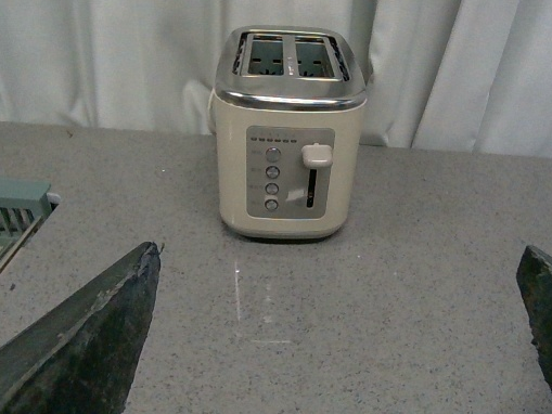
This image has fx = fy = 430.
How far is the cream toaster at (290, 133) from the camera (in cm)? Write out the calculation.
Physical size ≈ 14.5 cm
Opposite edges: (214, 128), (359, 138)
Size in the image = √((359 - 214)² + (138 - 128)²) = 145 px
Distance from the camera = focal length · physical size / size in the image = 430 · 14.5 / 145 = 43.0 cm
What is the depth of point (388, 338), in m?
0.403
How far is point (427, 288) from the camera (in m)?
0.458
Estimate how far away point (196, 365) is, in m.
0.369
